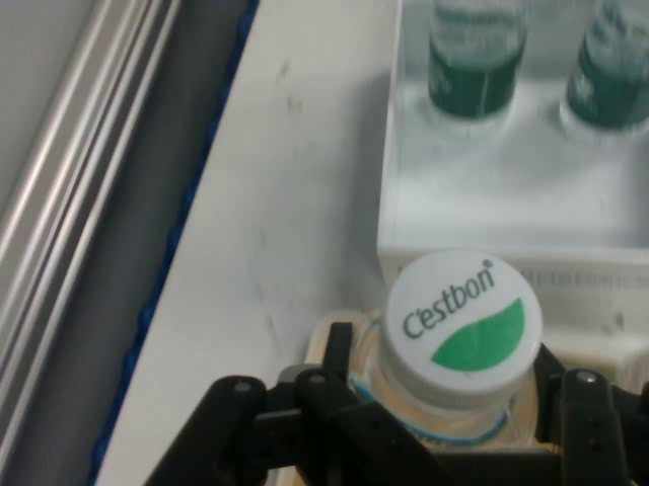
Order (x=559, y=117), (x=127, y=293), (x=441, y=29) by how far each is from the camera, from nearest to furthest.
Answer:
(x=441, y=29), (x=559, y=117), (x=127, y=293)

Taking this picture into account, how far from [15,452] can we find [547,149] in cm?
43.7

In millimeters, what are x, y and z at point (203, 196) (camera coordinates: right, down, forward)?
(-96, -36, 482)

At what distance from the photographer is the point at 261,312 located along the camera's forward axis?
0.440 metres

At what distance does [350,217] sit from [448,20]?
15.2 centimetres

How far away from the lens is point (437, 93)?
44.1 cm

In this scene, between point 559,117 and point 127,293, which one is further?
point 127,293

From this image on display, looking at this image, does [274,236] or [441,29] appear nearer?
[441,29]

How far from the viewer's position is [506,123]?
45.9 centimetres

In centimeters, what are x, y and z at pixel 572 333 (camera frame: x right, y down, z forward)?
(15.9, 5.9, 39.7)

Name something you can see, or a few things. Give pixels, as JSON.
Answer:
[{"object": "cap", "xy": [464, 321]}]

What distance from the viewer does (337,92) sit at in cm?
49.4

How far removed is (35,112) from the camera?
52.3cm

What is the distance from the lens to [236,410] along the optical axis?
0.123 meters

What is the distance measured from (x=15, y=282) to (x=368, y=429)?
15.76 inches

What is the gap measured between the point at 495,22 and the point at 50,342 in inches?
14.67

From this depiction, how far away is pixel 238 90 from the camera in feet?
1.675

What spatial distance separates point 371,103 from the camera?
48.5 centimetres
